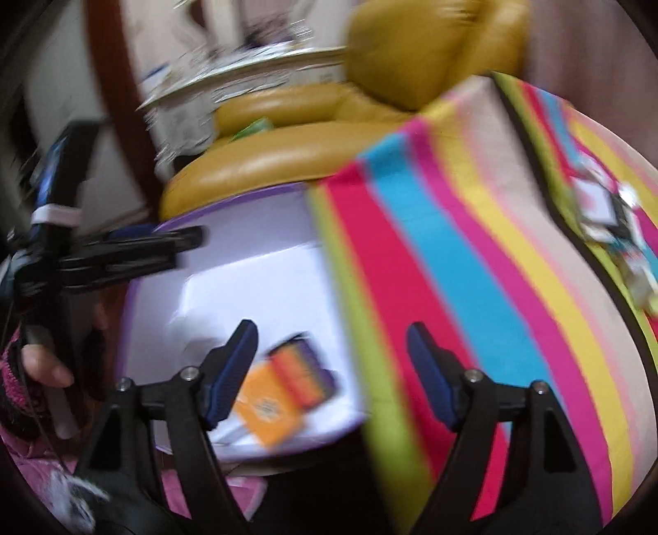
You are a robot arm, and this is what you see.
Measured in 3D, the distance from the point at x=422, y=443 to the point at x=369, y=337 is 0.093 meters.
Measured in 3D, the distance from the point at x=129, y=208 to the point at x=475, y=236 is 2.030 meters.
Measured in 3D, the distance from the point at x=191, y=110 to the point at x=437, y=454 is 1.405 meters.
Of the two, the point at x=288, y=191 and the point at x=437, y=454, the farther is the point at x=288, y=191.
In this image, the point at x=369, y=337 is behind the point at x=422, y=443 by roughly 0.061 meters.
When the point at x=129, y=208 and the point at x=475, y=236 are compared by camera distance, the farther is the point at x=129, y=208.
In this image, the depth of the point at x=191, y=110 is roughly 0.936 meters.
